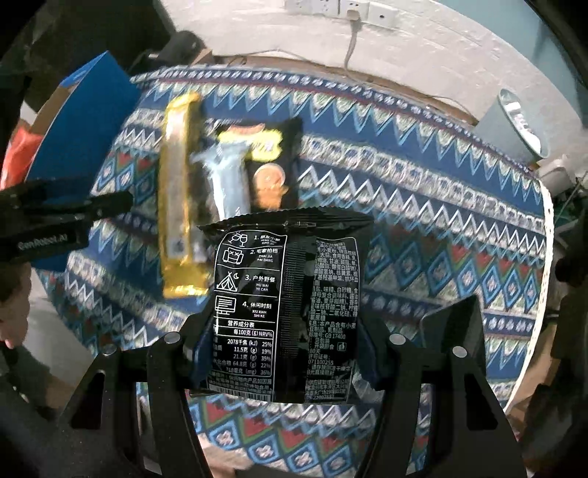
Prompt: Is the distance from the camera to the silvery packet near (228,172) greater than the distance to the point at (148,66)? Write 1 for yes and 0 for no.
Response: 0

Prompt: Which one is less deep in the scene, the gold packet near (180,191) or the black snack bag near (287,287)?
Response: The black snack bag.

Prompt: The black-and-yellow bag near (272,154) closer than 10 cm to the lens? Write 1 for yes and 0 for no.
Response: 0

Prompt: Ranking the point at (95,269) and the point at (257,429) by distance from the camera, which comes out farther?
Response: The point at (95,269).

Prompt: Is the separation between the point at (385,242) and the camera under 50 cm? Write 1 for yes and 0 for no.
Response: 1

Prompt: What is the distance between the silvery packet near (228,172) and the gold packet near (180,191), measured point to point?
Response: 5.2 cm.

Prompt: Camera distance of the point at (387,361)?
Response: 6.4 cm.

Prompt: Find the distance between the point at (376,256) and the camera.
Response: 19.1 cm.

